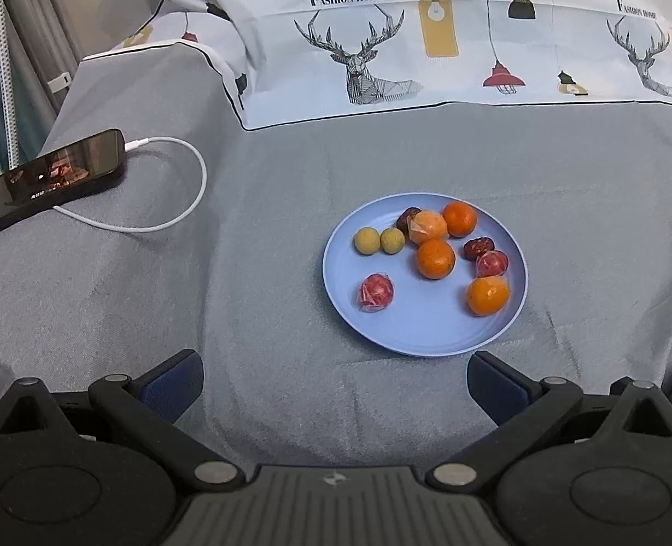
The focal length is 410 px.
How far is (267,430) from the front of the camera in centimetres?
32.3

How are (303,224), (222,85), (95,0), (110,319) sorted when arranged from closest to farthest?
1. (110,319)
2. (303,224)
3. (222,85)
4. (95,0)

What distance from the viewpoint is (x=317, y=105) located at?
612 mm

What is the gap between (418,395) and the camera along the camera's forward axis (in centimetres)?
32.6

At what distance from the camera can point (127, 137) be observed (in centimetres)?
33.1

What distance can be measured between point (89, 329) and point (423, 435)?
0.26 metres

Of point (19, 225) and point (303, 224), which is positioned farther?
point (303, 224)

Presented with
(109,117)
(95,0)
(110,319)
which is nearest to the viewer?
(110,319)

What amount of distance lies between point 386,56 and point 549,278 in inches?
18.39

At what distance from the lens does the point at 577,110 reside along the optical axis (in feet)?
1.83

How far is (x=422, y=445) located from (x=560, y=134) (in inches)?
19.31

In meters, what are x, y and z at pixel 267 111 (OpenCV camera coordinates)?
(-0.110, -0.257, 0.610)

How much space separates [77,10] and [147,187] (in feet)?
2.77

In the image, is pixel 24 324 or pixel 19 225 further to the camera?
pixel 19 225

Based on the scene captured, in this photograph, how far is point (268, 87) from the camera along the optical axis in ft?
2.06

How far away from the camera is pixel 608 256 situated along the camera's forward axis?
38.4 cm

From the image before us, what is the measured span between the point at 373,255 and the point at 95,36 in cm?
93.5

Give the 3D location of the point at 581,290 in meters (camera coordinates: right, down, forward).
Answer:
(0.252, 0.020, 0.364)

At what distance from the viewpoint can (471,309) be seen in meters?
0.36

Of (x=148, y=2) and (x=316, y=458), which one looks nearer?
(x=316, y=458)

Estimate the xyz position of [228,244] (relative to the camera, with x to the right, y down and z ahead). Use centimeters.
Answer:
(-12.2, -3.2, 45.1)

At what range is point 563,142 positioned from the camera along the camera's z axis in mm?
509

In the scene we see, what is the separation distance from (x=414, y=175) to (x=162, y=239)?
1.029ft
